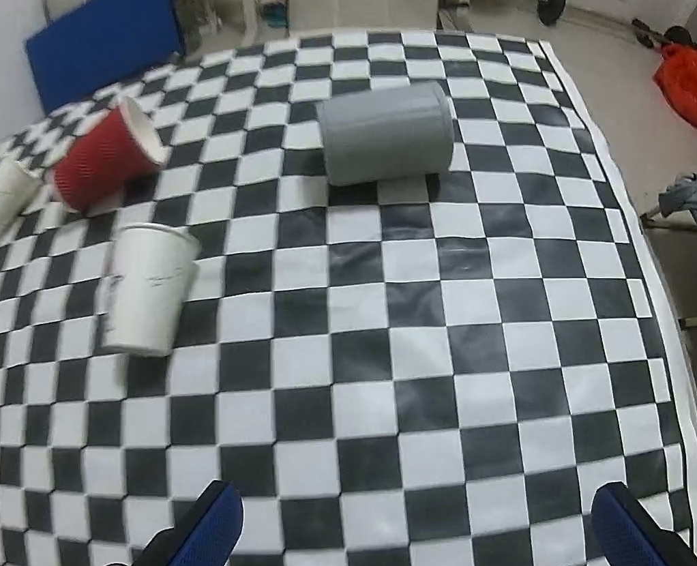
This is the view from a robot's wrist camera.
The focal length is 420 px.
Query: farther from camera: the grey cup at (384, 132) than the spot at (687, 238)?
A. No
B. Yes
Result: A
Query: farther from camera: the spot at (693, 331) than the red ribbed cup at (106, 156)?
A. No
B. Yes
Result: B
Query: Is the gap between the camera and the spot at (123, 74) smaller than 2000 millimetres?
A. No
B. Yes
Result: B
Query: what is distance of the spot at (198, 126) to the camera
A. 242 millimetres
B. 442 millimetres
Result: B
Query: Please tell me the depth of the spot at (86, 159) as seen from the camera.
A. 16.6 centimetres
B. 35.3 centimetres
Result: B
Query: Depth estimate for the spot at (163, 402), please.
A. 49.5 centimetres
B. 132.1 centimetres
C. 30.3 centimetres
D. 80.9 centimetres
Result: C
